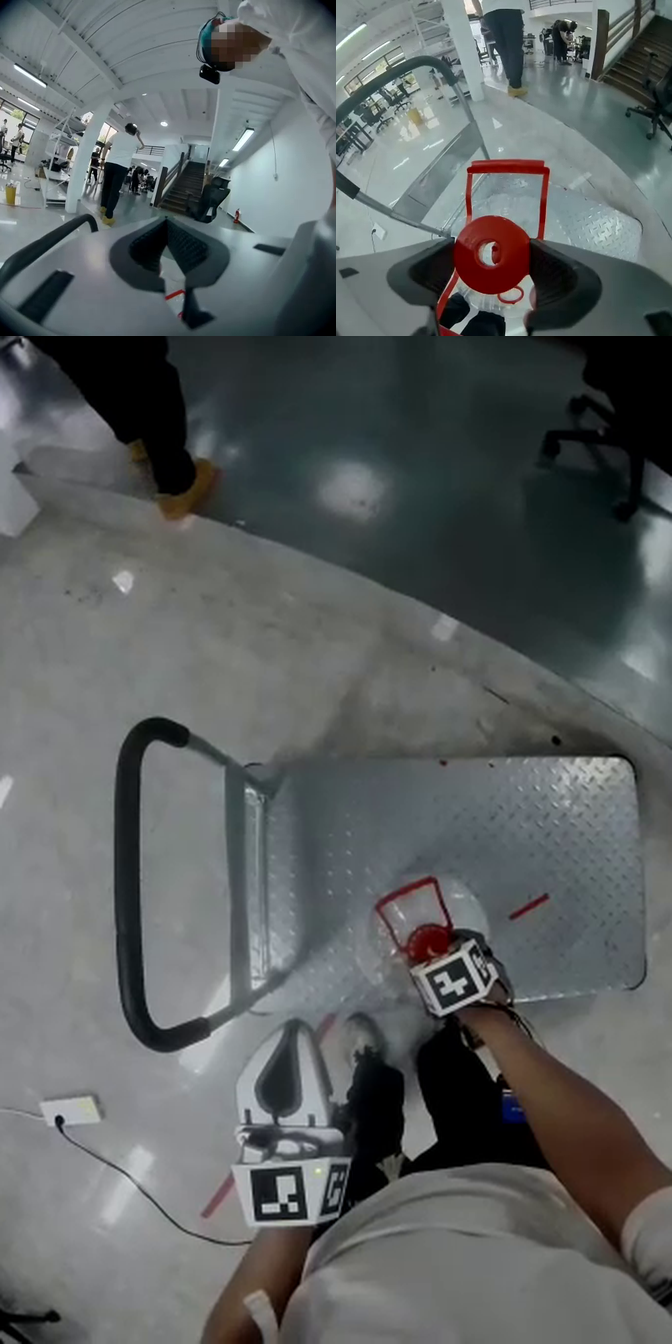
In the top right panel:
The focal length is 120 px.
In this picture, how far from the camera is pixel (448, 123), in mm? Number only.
1718
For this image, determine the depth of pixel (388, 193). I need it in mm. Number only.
1018
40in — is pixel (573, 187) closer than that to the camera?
Yep
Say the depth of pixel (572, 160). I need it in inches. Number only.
37.1
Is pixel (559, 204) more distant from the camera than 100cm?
Nope
